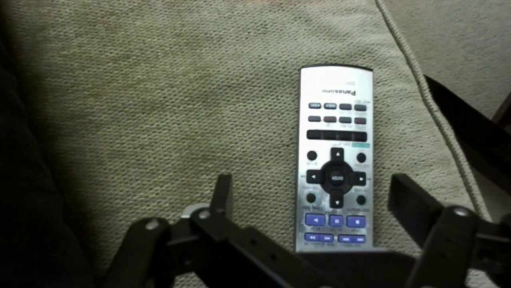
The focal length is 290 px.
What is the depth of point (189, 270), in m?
0.12
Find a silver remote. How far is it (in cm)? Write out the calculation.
Location: (334, 171)
Edges: (297, 158), (372, 159)
Span in the image = √((372 - 297)² + (159 - 158)²) = 75 px
True span ≈ 5.0 cm
Depth = focal length · true span / span in the image = 290 · 5.0 / 75 = 19.3 cm
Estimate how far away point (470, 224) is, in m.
0.11
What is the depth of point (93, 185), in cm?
19.8
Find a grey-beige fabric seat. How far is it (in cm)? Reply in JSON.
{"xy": [162, 76], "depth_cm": 22.0}
